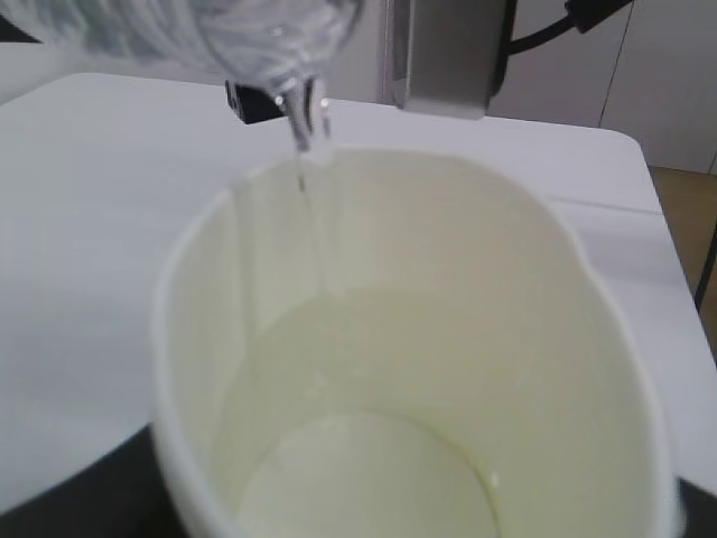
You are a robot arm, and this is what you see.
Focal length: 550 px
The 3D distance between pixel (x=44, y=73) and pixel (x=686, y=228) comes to one hundred sixty-four centimetres.
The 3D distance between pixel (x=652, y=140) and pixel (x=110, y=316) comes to one hundred ninety-four centimetres.
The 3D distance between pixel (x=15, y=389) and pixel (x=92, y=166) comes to twenty-two centimetres.
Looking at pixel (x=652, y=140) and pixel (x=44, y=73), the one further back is pixel (x=652, y=140).
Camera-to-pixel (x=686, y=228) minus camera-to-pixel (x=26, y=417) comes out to one hundred thirty-seven centimetres.
